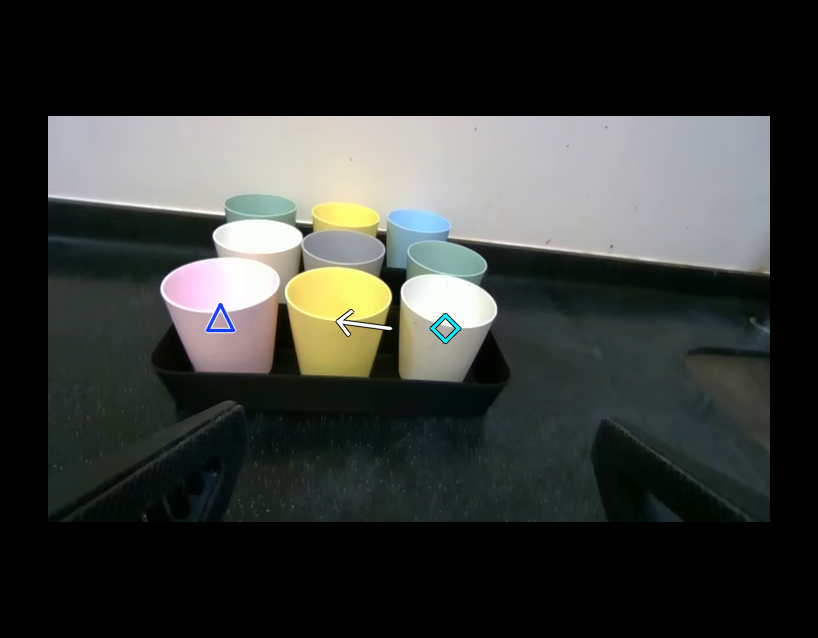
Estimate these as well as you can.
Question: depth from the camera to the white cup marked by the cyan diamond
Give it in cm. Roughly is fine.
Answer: 26

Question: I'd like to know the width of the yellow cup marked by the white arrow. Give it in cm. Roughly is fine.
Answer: 7

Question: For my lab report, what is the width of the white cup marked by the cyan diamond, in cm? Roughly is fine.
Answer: 7

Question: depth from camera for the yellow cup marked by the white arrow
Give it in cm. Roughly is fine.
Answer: 24

